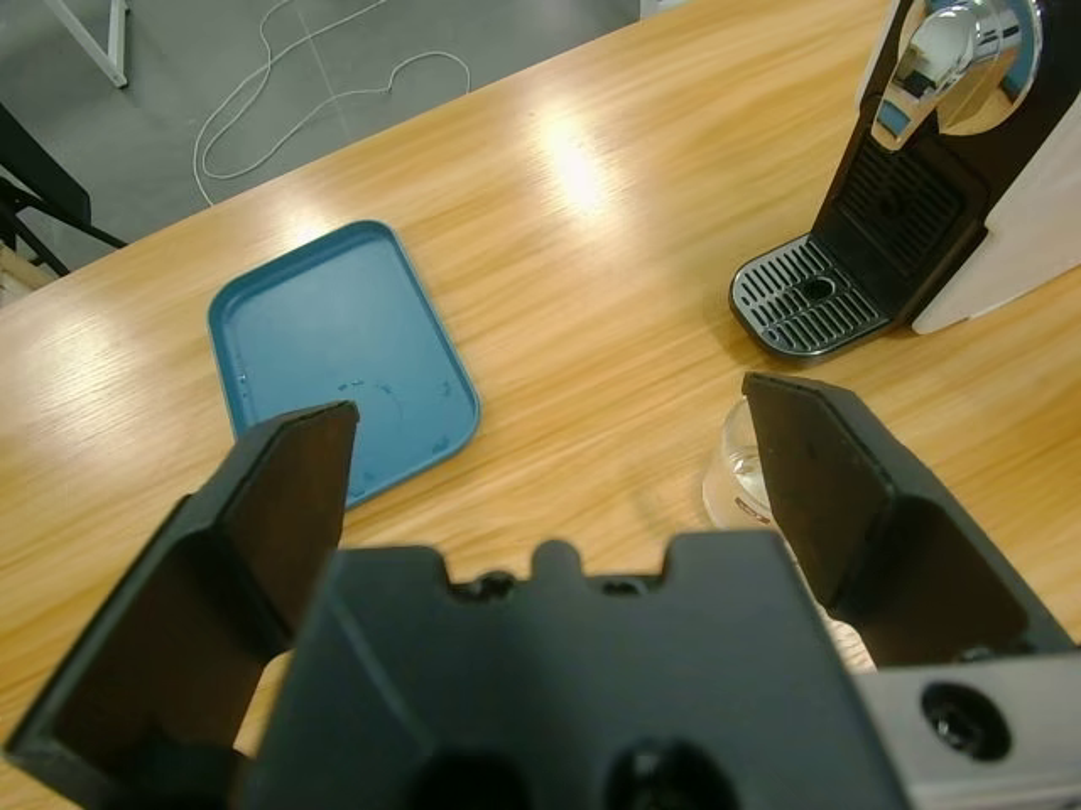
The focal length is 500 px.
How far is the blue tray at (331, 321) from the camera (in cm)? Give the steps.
Real size ≈ 17.0 cm
Opposite edges: (232, 423), (438, 320)
Size in the image = sqrt((438 - 232)^2 + (423 - 320)^2) = 230 px
Distance = focal length * real size / size in the image = 500 * 17.0 / 230 = 37.0 cm
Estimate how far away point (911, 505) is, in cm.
7.2
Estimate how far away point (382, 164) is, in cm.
46.6
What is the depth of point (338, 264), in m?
0.425
